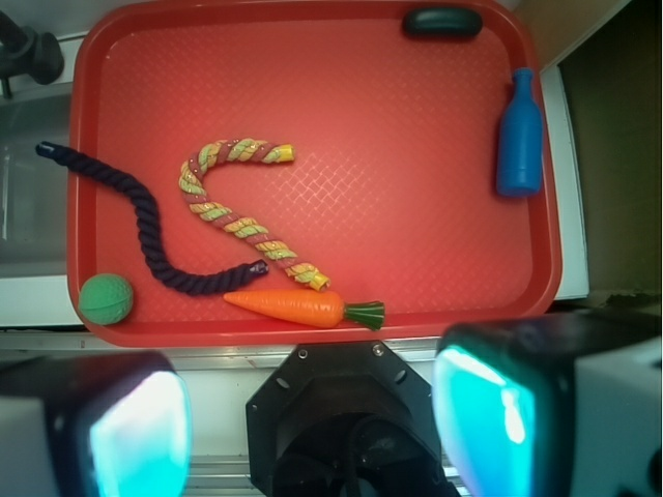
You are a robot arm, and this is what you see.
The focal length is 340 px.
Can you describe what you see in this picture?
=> I see a tray holding two pieces of rope, a toy carrot, a bottle, a ball and a dark rounded object, with parts of a gripper along the bottom edge.
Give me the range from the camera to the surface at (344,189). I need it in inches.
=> The camera is separated from the surface at (344,189) by 12 inches.
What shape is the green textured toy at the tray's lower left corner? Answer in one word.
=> Round
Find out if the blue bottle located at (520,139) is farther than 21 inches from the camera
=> no
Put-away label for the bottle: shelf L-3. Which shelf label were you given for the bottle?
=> The bottle goes on shelf L-3.
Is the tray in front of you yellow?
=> No, it's red.
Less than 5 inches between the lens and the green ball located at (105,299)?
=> no
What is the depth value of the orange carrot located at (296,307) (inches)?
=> In this image, the depth of the orange carrot located at (296,307) is roughly 11 inches.
